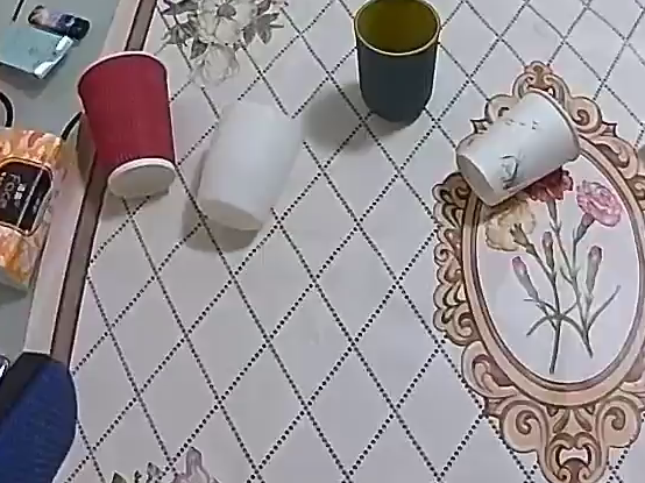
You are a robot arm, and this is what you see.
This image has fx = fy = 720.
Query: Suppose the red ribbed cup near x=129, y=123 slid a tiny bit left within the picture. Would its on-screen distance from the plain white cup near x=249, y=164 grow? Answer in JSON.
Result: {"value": "yes"}
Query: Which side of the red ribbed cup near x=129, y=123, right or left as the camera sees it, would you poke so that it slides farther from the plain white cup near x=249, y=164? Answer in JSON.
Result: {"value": "right"}
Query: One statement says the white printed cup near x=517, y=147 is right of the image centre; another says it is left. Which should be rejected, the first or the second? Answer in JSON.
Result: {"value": "the second"}
